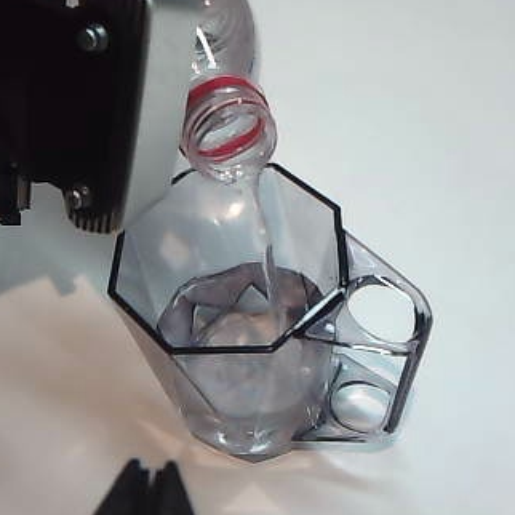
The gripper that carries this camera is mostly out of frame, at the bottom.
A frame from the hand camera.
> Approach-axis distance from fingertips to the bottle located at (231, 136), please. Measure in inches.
About 5.5 inches.
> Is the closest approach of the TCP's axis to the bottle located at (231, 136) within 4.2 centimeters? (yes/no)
yes
